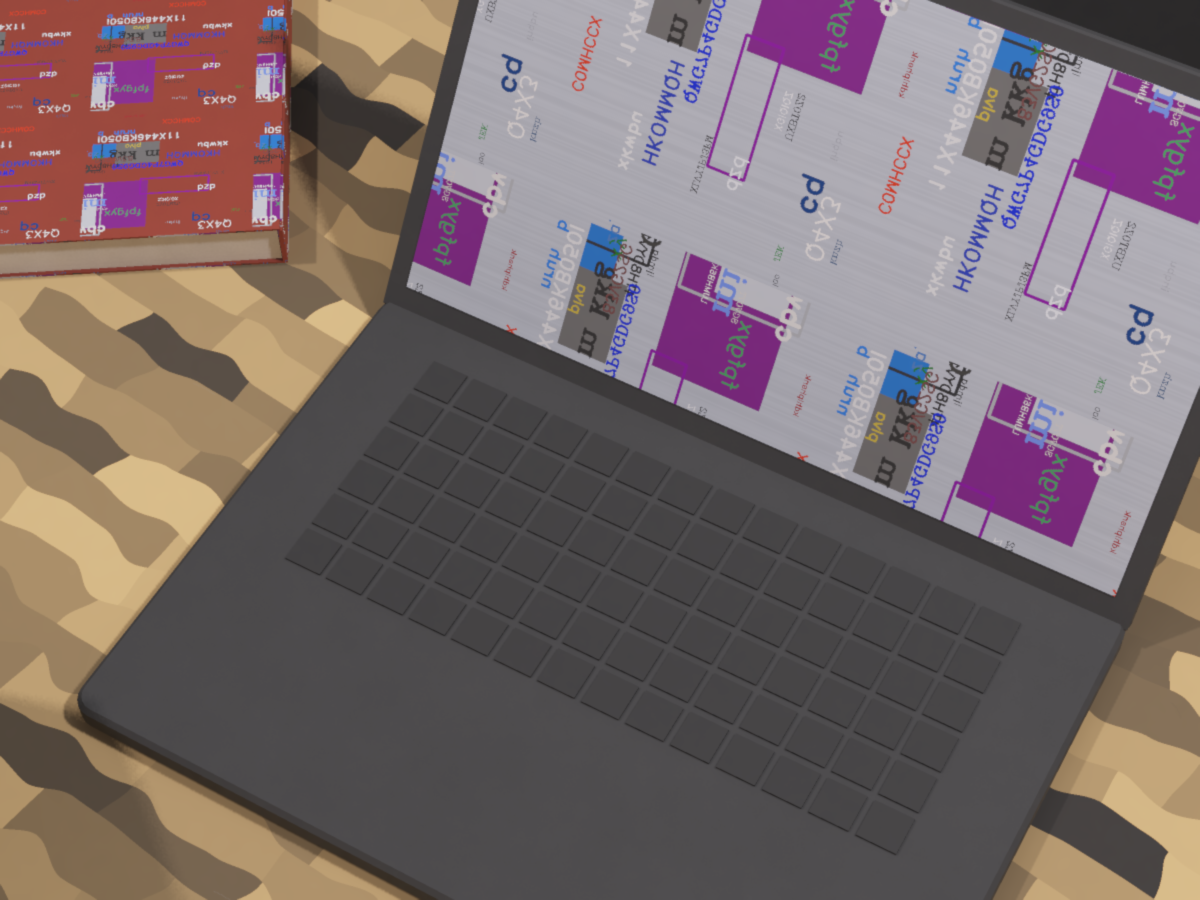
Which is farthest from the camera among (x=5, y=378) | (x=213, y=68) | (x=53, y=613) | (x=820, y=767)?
(x=213, y=68)

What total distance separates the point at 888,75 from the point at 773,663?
0.225 metres

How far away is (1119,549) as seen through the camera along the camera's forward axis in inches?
36.23

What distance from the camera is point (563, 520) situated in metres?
0.959

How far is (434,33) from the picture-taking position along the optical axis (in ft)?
3.728

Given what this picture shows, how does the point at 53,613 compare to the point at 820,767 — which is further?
the point at 53,613

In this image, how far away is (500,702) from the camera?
912mm

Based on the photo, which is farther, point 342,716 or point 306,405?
point 306,405

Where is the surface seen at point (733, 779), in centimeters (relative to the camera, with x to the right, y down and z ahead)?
(4.9, 12.1, 89.2)

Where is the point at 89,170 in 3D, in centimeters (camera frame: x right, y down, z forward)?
(-22.2, -12.2, 105.9)

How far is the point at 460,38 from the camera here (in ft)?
3.213

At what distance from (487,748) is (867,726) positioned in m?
0.141

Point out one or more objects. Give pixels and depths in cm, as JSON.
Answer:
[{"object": "laptop", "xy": [713, 463], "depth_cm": 97.5}]

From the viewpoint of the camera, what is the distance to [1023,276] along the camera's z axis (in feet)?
2.977

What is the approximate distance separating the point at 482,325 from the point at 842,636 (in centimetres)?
20.5

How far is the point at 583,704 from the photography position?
0.911 metres

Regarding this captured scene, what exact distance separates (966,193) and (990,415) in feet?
0.281

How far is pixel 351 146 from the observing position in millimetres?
1095
